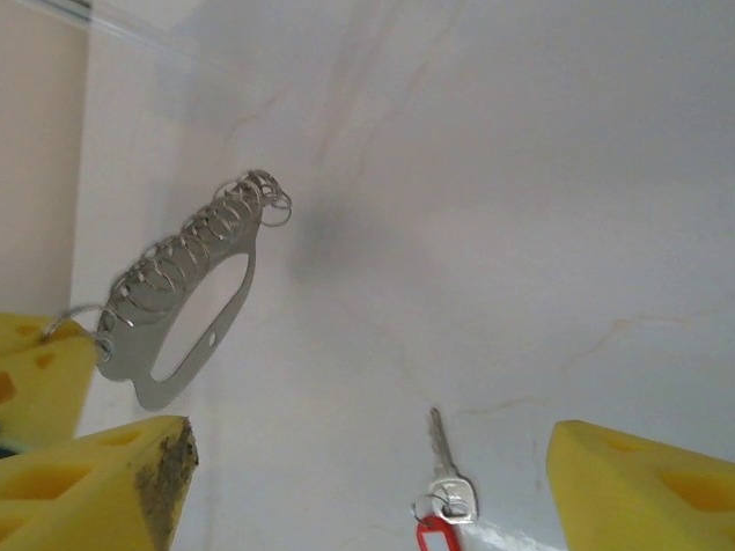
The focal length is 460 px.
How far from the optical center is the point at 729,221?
15.7cm

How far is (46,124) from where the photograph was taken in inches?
26.36

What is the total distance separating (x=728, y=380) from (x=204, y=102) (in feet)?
1.386

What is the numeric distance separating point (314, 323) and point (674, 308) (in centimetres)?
19.5

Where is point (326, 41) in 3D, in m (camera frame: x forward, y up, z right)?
(0.304, 0.157, -0.027)

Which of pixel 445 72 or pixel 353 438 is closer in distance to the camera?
pixel 445 72

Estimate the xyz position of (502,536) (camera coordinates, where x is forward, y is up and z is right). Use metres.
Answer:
(0.202, -0.117, 0.061)

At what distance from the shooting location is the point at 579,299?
188 mm

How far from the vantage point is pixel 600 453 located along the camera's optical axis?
0.076 meters

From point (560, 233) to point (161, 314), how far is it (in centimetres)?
16.9

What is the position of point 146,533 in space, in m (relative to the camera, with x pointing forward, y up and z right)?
(0.077, -0.044, -0.038)

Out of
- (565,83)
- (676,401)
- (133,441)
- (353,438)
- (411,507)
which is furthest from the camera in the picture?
(353,438)

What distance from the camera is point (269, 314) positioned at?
1.069ft

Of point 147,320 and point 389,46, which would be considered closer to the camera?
point 147,320

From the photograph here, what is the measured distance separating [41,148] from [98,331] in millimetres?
667

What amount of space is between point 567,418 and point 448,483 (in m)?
0.069

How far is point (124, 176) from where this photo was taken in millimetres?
532

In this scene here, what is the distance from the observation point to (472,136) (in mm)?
226

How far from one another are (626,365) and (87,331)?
0.644ft

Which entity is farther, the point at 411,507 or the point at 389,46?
the point at 389,46

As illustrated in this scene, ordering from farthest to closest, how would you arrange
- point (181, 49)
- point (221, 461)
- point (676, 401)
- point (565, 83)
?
point (181, 49) → point (221, 461) → point (565, 83) → point (676, 401)

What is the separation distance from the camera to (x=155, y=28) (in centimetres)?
50.0

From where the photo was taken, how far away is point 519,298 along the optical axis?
0.204 m
